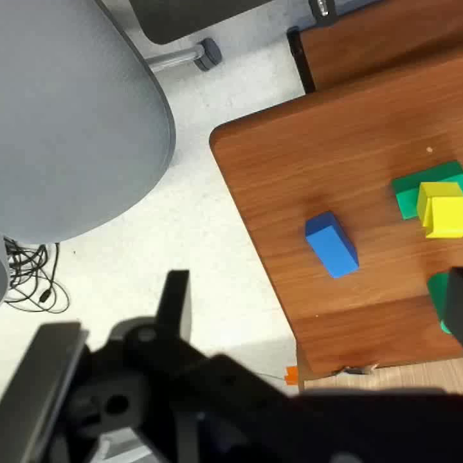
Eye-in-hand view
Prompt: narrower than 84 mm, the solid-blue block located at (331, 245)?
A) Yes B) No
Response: A

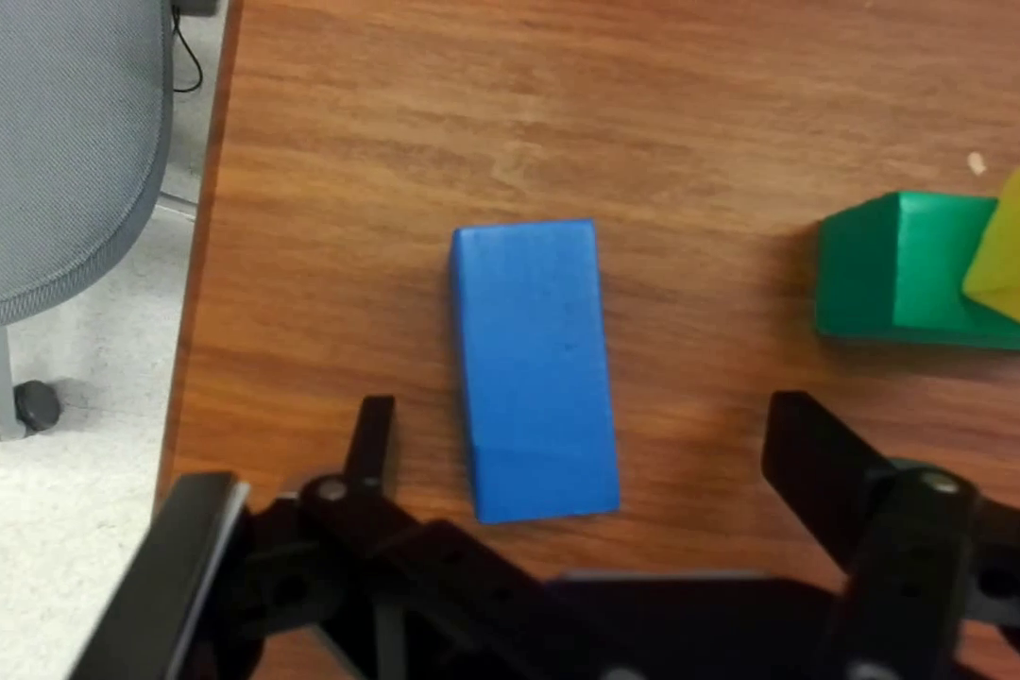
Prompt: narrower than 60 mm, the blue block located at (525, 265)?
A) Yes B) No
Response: A

